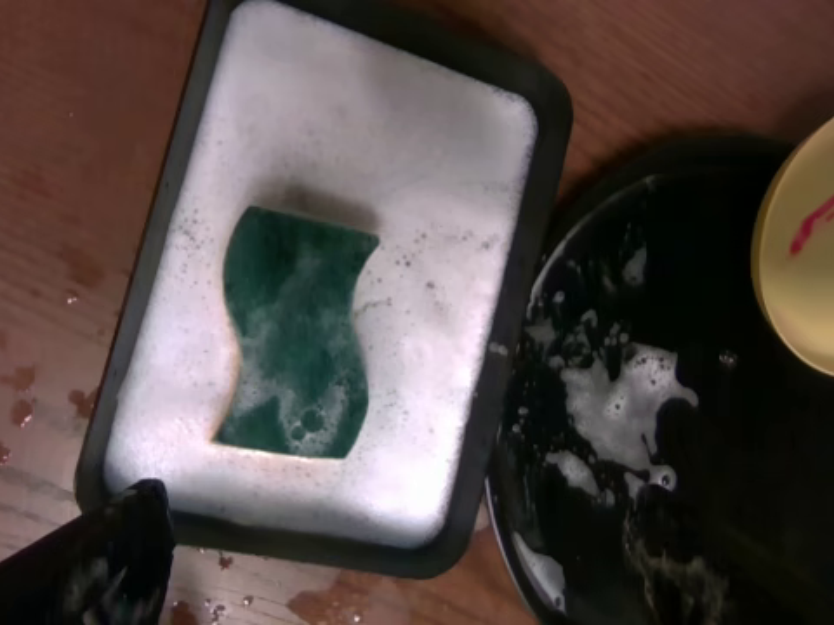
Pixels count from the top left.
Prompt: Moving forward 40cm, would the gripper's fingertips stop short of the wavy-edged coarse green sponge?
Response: Nope.

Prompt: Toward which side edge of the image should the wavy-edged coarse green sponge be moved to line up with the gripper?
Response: Right.

